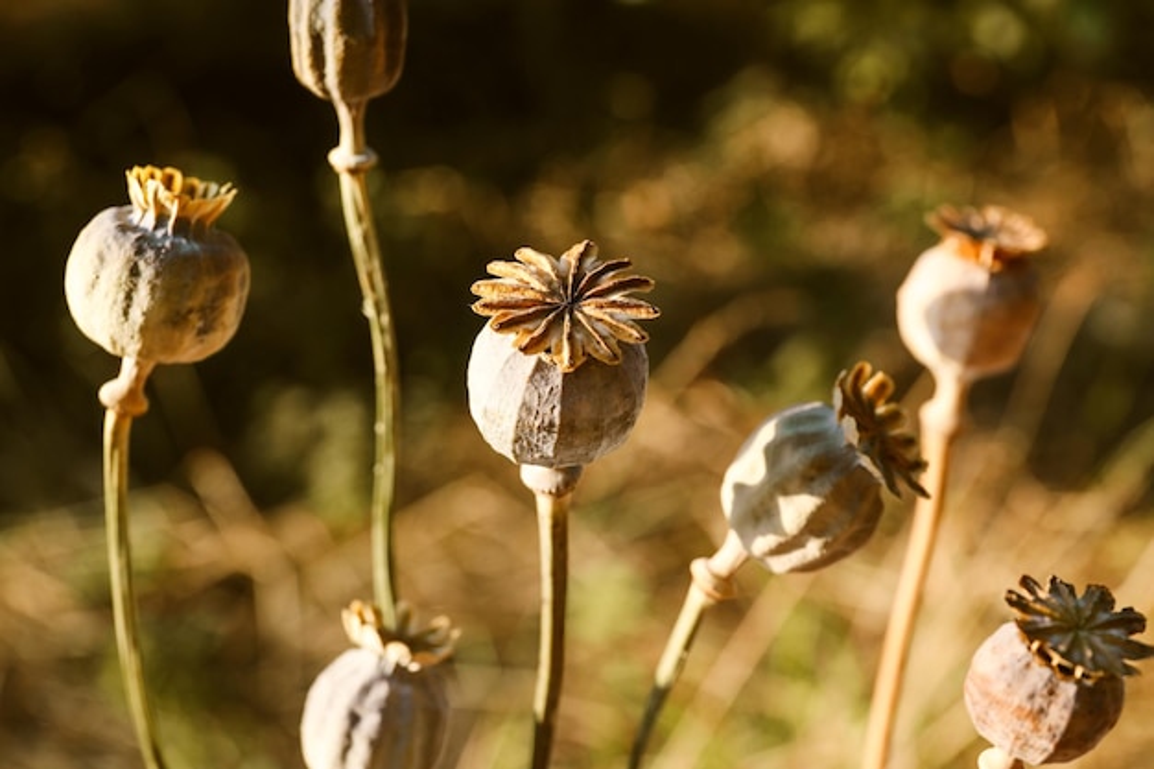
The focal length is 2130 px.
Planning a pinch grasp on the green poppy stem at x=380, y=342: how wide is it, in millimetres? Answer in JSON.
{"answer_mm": 5}
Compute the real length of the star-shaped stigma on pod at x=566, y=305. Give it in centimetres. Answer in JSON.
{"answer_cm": 3.5}
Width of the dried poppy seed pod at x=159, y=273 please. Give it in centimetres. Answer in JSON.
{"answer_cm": 3.8}
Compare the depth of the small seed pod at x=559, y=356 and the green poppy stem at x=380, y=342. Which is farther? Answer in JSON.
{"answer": "green poppy stem"}
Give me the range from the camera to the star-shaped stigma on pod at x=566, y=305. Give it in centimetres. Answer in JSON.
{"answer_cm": 40.4}
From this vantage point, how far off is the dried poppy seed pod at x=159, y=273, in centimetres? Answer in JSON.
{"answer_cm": 44.5}
